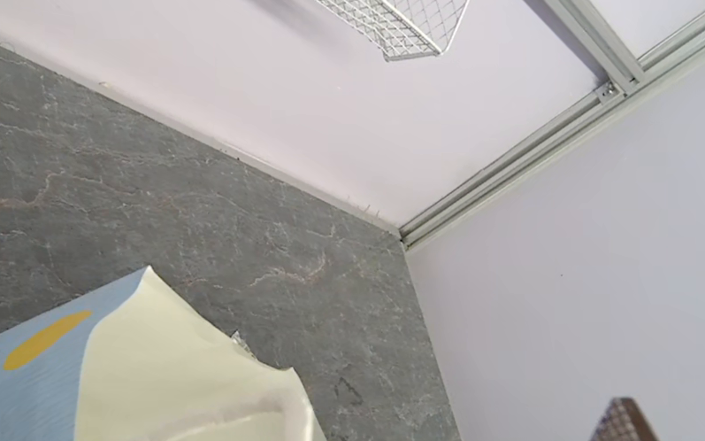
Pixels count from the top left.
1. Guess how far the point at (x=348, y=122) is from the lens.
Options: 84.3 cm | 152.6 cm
84.3 cm
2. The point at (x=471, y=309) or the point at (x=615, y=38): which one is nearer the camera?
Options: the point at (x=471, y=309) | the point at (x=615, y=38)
the point at (x=615, y=38)
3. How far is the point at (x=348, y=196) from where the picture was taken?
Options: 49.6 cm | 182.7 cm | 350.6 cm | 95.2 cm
95.2 cm
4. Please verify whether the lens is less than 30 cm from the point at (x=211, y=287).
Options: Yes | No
No
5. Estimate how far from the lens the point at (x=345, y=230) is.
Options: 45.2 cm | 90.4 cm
90.4 cm
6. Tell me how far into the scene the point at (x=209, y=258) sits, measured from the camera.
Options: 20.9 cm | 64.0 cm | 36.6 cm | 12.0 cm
64.0 cm
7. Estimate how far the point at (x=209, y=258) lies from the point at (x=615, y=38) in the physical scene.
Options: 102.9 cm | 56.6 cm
56.6 cm
